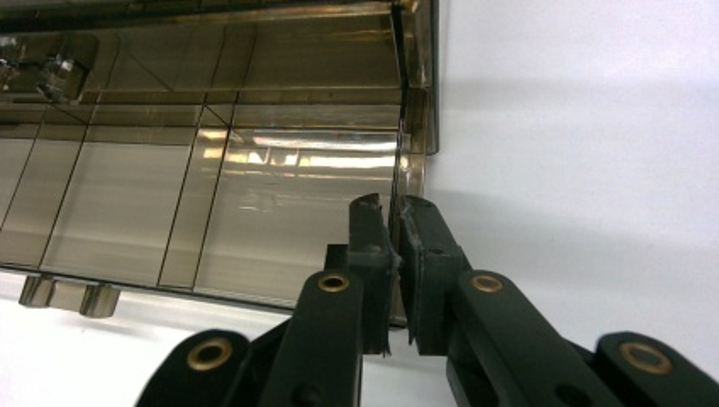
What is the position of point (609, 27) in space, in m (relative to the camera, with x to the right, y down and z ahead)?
(0.089, -0.062, 0.129)

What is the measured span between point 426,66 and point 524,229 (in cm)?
6.9

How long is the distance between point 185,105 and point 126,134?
3.2 cm

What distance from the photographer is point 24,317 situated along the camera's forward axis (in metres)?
0.149

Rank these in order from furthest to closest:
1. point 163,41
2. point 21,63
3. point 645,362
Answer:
1. point 21,63
2. point 163,41
3. point 645,362

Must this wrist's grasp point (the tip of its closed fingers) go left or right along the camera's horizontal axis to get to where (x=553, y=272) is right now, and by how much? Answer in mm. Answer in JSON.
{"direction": "right", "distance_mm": 51}

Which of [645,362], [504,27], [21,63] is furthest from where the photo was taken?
[504,27]

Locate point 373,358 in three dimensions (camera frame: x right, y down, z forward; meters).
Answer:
(0.005, 0.047, 0.113)

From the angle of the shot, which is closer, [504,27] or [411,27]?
[411,27]

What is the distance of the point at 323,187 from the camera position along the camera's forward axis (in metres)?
0.130

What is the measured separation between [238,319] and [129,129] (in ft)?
0.333

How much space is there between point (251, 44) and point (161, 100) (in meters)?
0.097

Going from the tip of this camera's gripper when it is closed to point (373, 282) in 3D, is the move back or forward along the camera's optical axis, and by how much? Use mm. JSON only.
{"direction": "back", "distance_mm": 40}

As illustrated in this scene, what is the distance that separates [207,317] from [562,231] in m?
0.123

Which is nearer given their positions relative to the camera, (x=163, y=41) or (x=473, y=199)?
(x=163, y=41)

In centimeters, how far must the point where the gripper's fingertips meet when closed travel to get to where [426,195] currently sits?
2.1

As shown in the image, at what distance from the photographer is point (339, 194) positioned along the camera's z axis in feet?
0.409

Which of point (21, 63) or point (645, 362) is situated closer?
point (645, 362)

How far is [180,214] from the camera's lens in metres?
0.145

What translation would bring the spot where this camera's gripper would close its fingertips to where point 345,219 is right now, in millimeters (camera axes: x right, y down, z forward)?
(-13, -3, 8)

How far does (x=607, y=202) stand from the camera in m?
0.114

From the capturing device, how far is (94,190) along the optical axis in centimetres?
15.8

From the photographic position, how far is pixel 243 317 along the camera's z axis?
0.122 metres

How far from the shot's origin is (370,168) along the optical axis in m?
0.123

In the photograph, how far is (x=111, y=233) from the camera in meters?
0.150

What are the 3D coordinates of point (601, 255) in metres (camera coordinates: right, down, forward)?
(0.074, 0.015, 0.111)

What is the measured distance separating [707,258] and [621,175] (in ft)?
0.104
